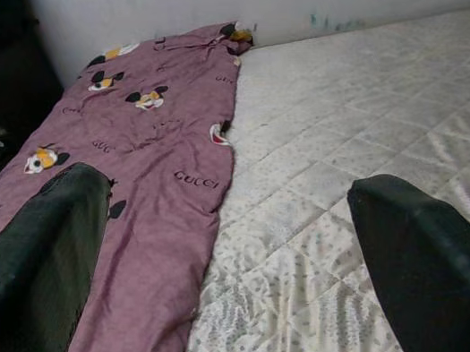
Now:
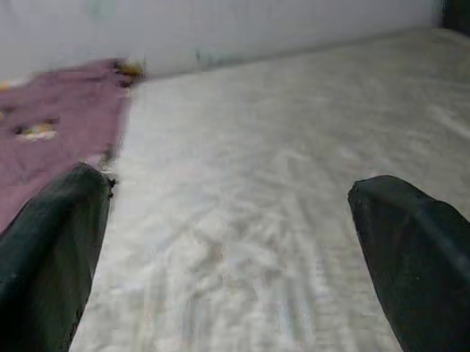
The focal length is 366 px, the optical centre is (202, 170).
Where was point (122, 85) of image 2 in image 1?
[230, 52]
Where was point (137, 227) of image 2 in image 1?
[262, 206]
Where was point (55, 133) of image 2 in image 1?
[164, 102]
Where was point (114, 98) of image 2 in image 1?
[223, 67]
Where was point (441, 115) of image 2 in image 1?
out of view
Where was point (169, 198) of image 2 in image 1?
[296, 177]
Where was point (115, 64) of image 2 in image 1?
[222, 29]
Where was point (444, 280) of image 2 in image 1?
on the gripper
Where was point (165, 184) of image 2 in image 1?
[289, 160]
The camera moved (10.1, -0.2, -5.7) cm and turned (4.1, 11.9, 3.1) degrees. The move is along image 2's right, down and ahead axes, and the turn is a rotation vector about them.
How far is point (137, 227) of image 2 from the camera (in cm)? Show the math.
Same point in image 1: (262, 206)
Lens distortion: small
With the camera's turn undone = (262, 206) rotated by (-4.1, -11.9, -3.1) degrees = (188, 231)
Parallax in x = 188 - 137 = 51 px
Pixels from centre = 188 - 202 = -14 px
Depth = (focal length * move right - pixels from centre * move ahead) / parallax = (366 * 10.1 - (-14) * (-5.7)) / 51 = (3696.6 - 79.8) / 51 = 3616.8 / 51 = 70.9 cm
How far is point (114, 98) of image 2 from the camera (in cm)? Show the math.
Same point in image 1: (223, 67)
Lens distortion: small
With the camera's turn undone = (223, 67) rotated by (-4.1, -11.9, -3.1) degrees = (142, 95)
Parallax in x = 142 - 114 = 28 px
Pixels from centre = 142 - 202 = -60 px
Depth = (focal length * move right - pixels from centre * move ahead) / parallax = (366 * 10.1 - (-60) * (-5.7)) / 28 = (3696.6 - 342) / 28 = 3354.6 / 28 = 119.8 cm
